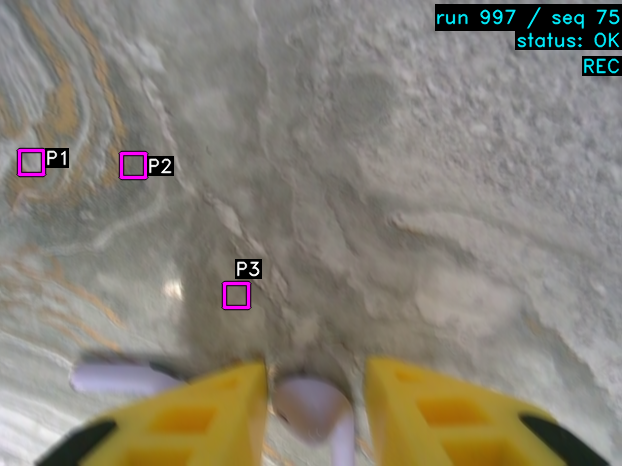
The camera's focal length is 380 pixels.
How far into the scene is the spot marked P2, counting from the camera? In this image, the depth of the spot marked P2 is roughly 7.5 cm.
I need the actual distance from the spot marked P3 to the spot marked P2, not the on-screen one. distance from the spot marked P3 to the spot marked P2 is roughly 3.5 cm
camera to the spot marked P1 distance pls The spot marked P1 sits 7.5 cm from the camera.
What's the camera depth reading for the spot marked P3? The camera sees the spot marked P3 at a depth of 8.5 cm.
